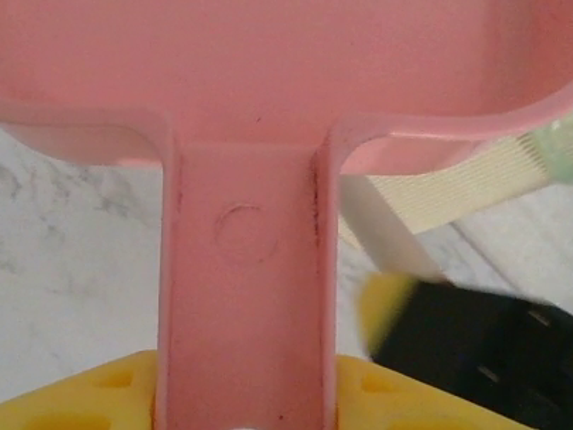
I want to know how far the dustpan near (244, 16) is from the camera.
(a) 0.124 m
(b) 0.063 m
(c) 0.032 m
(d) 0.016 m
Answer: a
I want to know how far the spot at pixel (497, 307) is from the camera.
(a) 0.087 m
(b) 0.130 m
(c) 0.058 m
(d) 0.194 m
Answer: d
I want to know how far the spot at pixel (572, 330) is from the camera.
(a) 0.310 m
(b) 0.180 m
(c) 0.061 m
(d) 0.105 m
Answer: b
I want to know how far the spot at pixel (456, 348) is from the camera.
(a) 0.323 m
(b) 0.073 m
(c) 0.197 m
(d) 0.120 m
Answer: c
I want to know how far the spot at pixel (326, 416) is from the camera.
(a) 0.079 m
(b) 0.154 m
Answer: a
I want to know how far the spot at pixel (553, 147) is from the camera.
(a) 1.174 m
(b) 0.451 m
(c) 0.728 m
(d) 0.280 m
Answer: b
